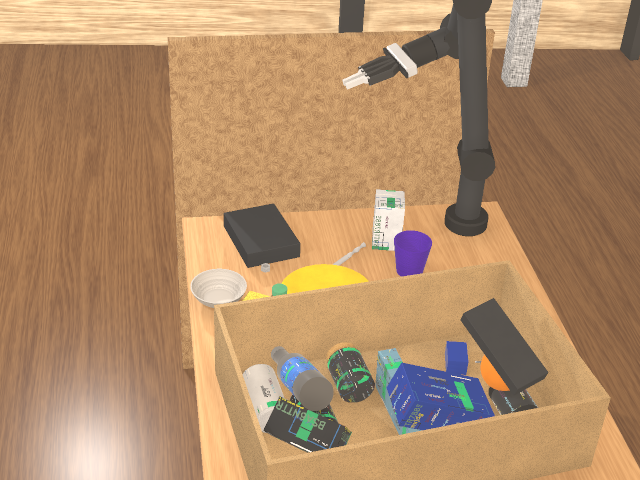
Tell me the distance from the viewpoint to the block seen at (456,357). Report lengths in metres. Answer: 2.00
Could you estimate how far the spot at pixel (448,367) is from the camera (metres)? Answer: 2.00
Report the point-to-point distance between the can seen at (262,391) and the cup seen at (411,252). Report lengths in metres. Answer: 0.52
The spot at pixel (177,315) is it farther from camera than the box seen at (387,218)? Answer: Yep.
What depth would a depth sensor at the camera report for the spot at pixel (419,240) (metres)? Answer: 2.27
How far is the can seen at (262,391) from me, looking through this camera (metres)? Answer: 1.85
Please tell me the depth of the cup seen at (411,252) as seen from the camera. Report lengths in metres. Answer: 2.20
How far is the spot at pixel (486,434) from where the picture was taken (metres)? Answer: 1.69
